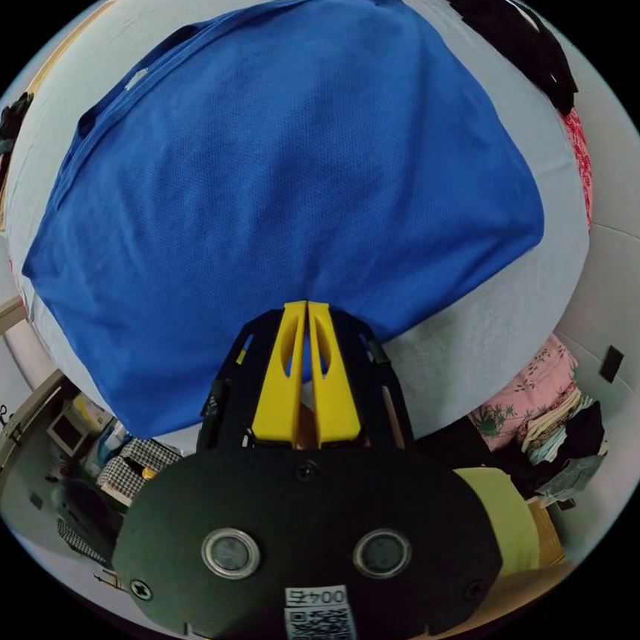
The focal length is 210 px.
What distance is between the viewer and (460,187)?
167 millimetres

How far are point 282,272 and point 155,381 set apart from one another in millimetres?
251

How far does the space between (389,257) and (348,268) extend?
44 millimetres

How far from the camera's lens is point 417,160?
15.8 centimetres

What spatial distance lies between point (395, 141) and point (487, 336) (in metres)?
0.298

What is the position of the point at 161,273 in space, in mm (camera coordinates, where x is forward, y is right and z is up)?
(188, -176, 51)

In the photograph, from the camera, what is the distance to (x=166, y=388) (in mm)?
249

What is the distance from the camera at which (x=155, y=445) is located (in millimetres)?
929

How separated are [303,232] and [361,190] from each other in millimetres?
69

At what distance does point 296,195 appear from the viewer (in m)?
0.171

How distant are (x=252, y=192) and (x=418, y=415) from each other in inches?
15.65

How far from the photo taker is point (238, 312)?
21.4 centimetres

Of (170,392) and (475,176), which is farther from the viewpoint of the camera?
(170,392)

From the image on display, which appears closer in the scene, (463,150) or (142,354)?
(463,150)

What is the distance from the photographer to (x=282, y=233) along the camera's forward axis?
0.186 metres

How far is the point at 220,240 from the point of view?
18.3 centimetres

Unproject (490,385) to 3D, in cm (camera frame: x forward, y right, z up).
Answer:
(31.5, 32.8, -12.7)

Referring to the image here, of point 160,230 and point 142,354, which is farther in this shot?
point 142,354

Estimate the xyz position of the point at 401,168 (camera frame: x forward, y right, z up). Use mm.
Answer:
(161, 80, 144)

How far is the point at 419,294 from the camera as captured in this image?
21.7cm

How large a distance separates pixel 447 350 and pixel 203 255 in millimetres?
331
